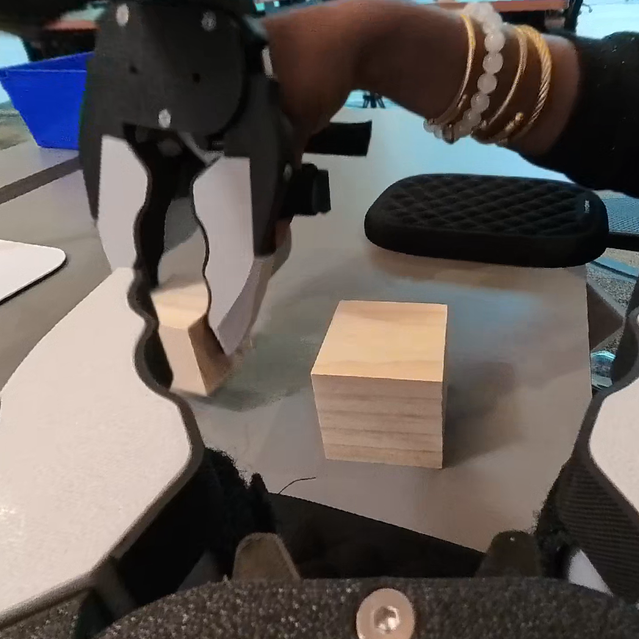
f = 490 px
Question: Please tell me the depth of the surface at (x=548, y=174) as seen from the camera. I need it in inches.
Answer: approx. 17.6 in

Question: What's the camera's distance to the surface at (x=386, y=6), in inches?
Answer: approx. 8.8 in

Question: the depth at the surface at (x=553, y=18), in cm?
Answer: approx. 167.6 cm

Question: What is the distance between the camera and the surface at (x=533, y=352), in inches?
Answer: approx. 10.0 in

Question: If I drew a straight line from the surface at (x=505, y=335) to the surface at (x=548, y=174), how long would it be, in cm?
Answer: approx. 26.7 cm

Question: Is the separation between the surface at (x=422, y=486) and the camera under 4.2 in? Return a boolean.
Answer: false

